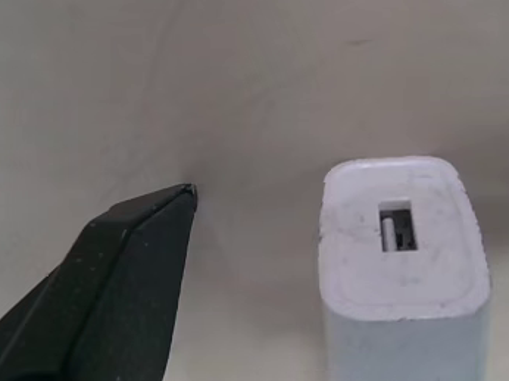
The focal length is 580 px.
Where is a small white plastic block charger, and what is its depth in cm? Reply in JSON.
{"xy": [400, 253], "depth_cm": 8.2}
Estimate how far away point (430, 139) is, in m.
0.097
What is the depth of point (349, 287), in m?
0.078
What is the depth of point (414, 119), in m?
0.096
